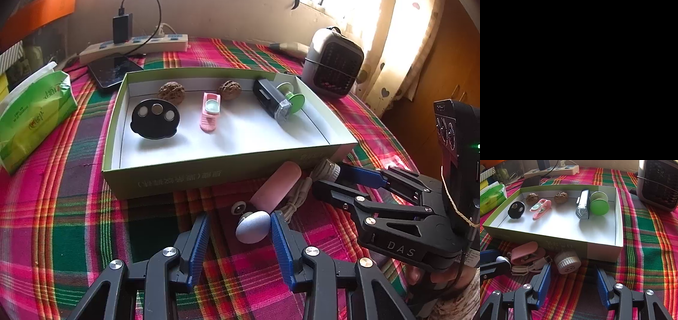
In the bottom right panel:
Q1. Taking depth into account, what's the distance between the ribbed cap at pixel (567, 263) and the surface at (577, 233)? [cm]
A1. ~6.8 cm.

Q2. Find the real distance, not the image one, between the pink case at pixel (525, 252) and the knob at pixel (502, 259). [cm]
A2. ~4.0 cm.

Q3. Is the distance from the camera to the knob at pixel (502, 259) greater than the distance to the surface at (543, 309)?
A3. Yes.

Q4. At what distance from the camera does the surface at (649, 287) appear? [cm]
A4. ~10.5 cm.

